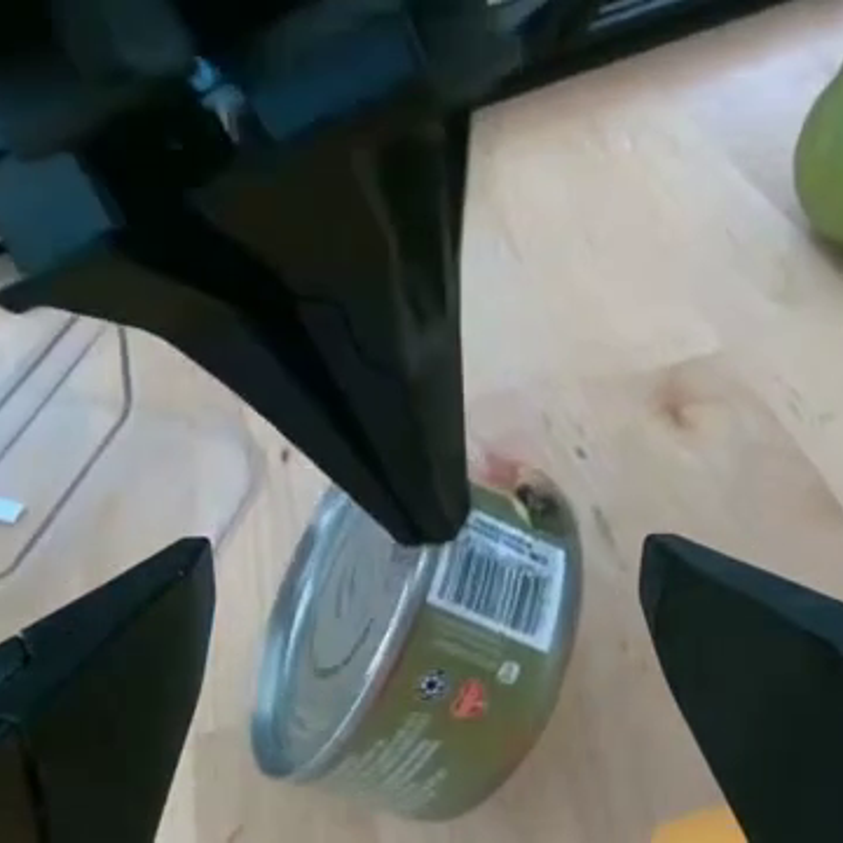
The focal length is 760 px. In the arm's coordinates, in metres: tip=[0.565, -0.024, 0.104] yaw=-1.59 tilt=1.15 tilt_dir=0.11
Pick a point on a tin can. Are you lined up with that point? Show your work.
Tin can: pixel (422, 633)
Going straight down, the gripper lands at: (468, 661)
Error right in the image ≈ -0.007 m
Error up in the image ≈ 0.004 m
Image right, in the arm's axes = (cos(yaw), sin(yaw)) = (cos(-1.59), sin(-1.59)) = (-0.019, -1.000)
Image up, in the arm's axes = (-sin(yaw), cos(yaw)) = (1.000, -0.019)
Move = error right · image right + error up · image up = -0.007 · (-0.019, -1.000) + 0.004 · (1.000, -0.019) = (0.004, 0.007) m
Target = tip + move = (0.565, -0.024) + (0.004, 0.007) = (0.569, -0.017) m
Length of the move = √(0.004² + 0.007²) = 0.008 m
Lined up (within 0.02 m)? 0.008 < 0.02, so yes
